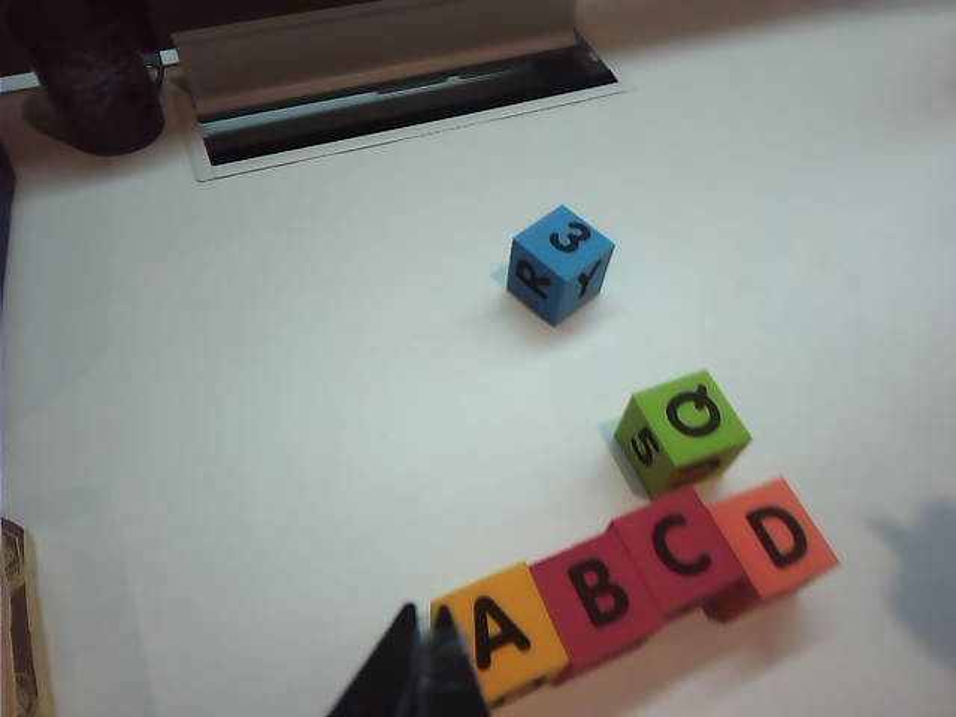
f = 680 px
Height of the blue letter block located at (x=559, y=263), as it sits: 5.0 centimetres
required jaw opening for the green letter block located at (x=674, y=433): 6.9 centimetres
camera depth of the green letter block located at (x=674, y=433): 38.3 centimetres
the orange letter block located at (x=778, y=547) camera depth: 35.0 centimetres
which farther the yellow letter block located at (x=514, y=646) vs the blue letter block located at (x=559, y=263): The blue letter block
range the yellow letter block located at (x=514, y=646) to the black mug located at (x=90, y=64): 49.0 centimetres
